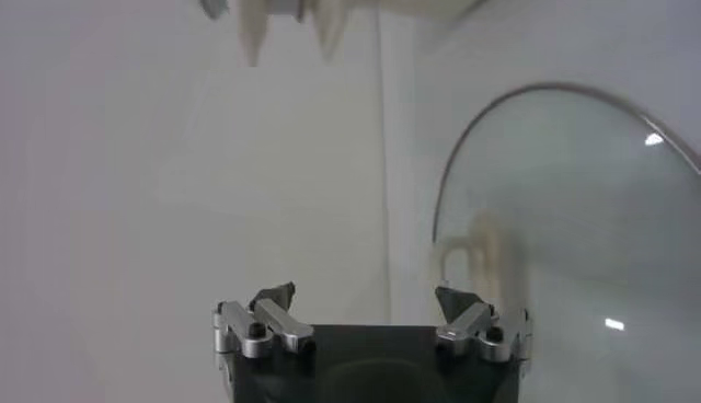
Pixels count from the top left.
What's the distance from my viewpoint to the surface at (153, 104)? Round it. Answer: The distance from the camera to the surface at (153, 104) is 51 cm.
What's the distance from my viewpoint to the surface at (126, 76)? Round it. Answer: The distance from the camera to the surface at (126, 76) is 51 cm.
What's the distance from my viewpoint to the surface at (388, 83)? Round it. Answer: The distance from the camera to the surface at (388, 83) is 53 cm.
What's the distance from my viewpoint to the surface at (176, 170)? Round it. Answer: The distance from the camera to the surface at (176, 170) is 52 cm.
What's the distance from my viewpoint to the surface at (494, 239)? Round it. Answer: The distance from the camera to the surface at (494, 239) is 30 cm.
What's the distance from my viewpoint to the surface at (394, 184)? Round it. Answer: The distance from the camera to the surface at (394, 184) is 53 cm.
